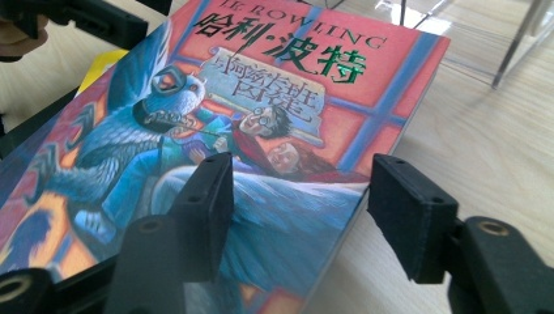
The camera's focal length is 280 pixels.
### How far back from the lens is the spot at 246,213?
Roughly 3.8 in from the viewpoint.

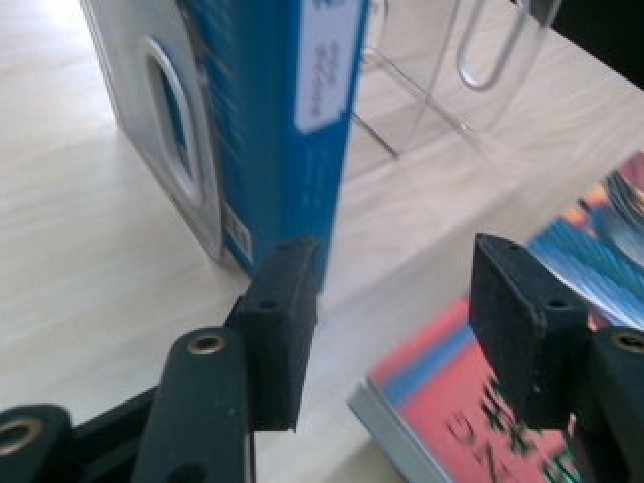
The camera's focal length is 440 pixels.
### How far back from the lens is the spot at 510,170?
Roughly 13.6 in from the viewpoint.

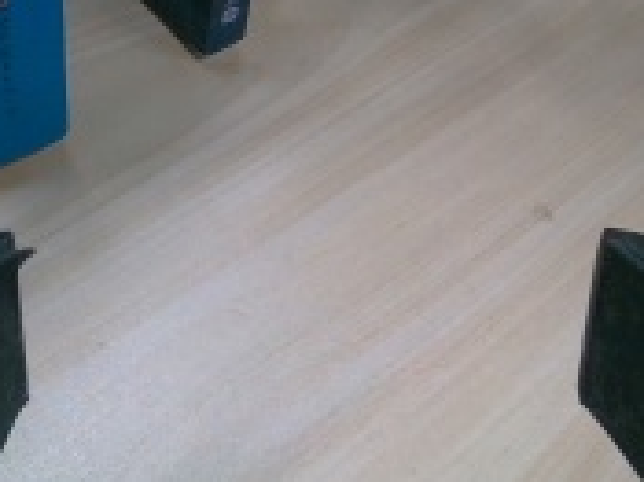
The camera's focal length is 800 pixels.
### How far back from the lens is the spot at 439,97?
Roughly 10.0 in from the viewpoint.

